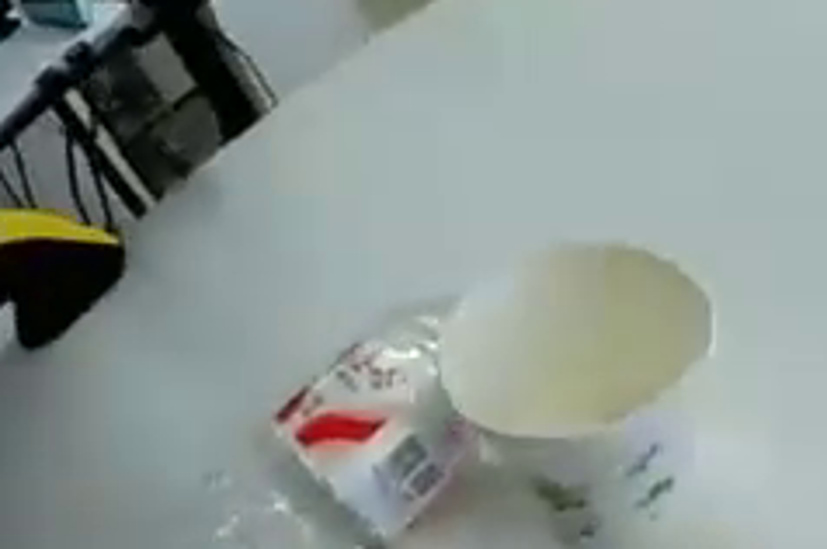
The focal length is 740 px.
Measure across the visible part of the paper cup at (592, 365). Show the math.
Real size ≈ 7.6 cm
Endpoints: (511, 271), (683, 471)
Size in the image = √((683 − 511)² + (471 − 271)²) = 264 px
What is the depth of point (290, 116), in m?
0.527
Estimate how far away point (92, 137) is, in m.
1.360
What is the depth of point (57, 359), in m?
0.427
